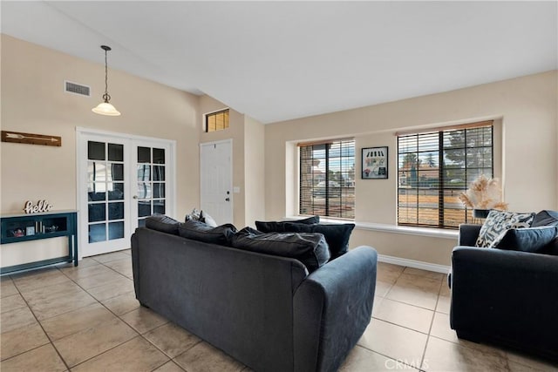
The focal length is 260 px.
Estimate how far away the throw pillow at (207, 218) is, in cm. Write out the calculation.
Opposite edges: (200, 212), (217, 226)
Physical size ≈ 21.3 cm
Size in the image = √((217 - 200)² + (226 - 212)²) = 22 px
Distance = focal length × physical size / size in the image = 260 × 21.3 / 22 = 251.7 cm
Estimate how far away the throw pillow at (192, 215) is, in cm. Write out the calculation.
Opposite edges: (184, 217), (201, 217)
Physical size ≈ 16.8 cm
Size in the image = 201 - 184 = 17 px
Distance = focal length × physical size / size in the image = 260 × 16.8 / 17 = 256.9 cm
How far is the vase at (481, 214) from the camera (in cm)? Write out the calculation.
Opposite edges: (472, 209), (490, 210)
Physical size ≈ 19.2 cm
Size in the image = √((490 - 472)² + (210 - 209)²) = 18 px
Distance = focal length × physical size / size in the image = 260 × 19.2 / 18 = 277.3 cm
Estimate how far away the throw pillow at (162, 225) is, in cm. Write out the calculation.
Opposite edges: (145, 219), (179, 227)
Physical size ≈ 30.7 cm
Size in the image = √((179 - 145)² + (227 - 219)²) = 35 px
Distance = focal length × physical size / size in the image = 260 × 30.7 / 35 = 228.1 cm
